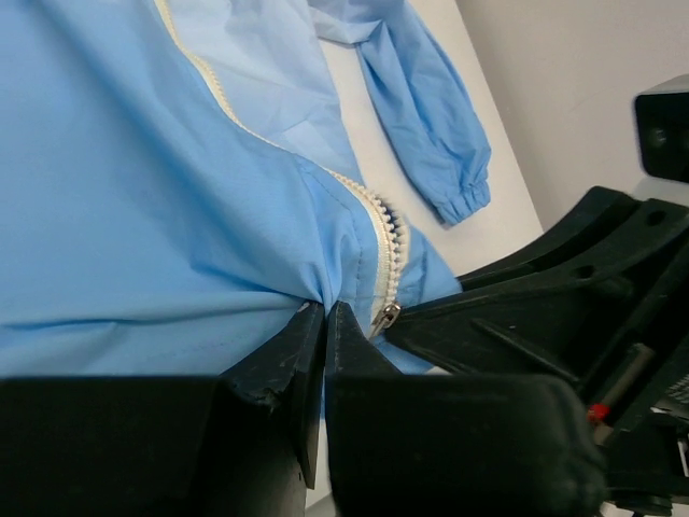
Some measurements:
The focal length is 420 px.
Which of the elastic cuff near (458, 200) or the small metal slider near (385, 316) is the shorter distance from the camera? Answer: The small metal slider
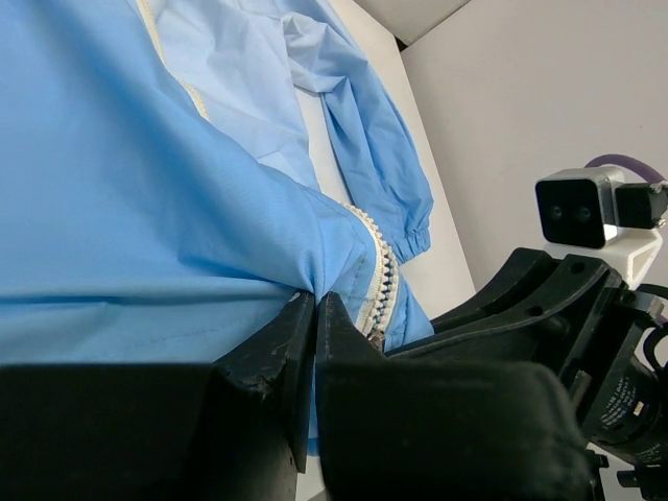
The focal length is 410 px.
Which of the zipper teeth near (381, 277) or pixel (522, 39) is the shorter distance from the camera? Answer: The zipper teeth near (381, 277)
